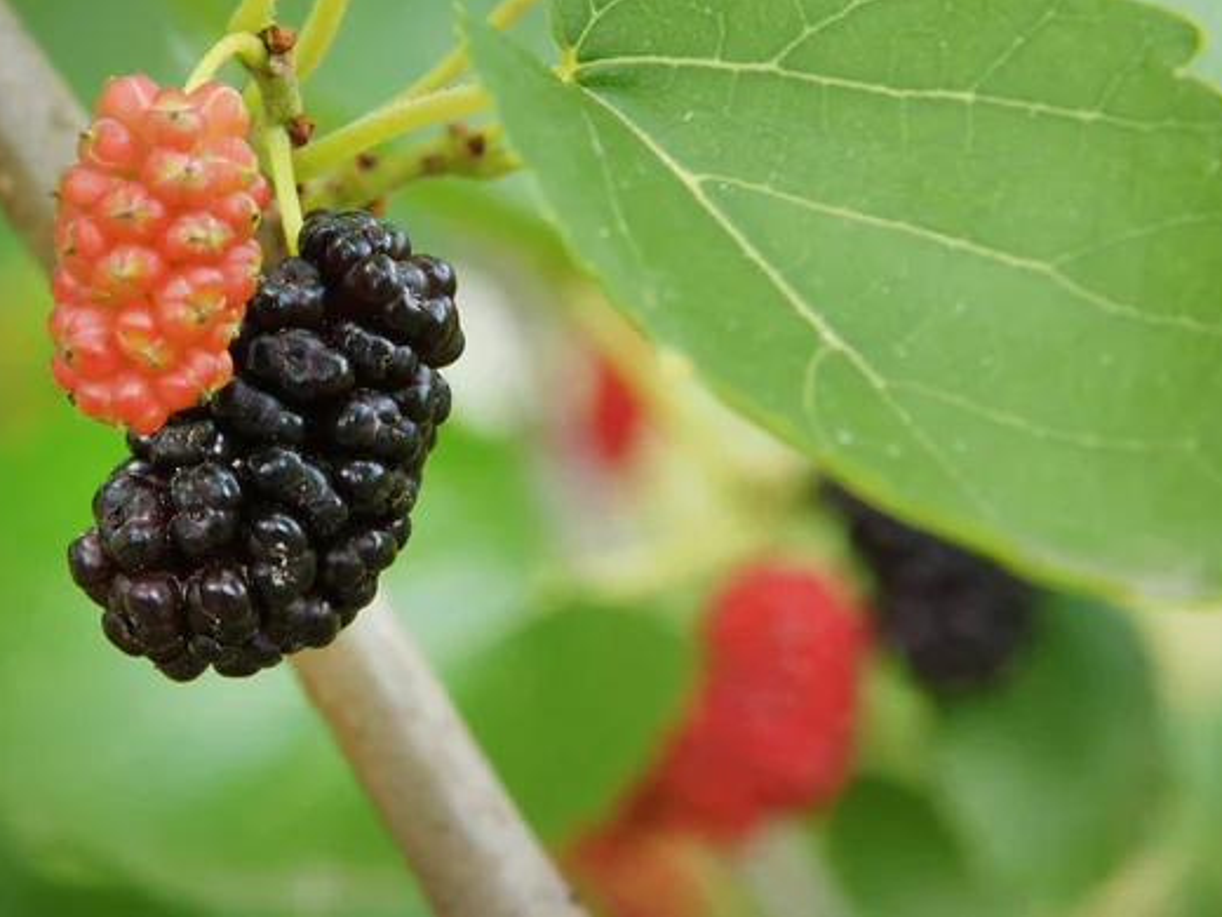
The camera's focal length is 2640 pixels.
Teleop here, how wide is the blurred red berry seen at 762,708 so I can set the jaws, in centimetres? Digits only. Answer: 1.4
What is the length of the black mulberry seen at 280,462 at its widest or tallest, whichever is longer, in centimetres? Digits only. Answer: 2.2
Which is closest to the camera between the blurred red berry seen at 762,708 and the black mulberry seen at 280,462? Answer: black mulberry
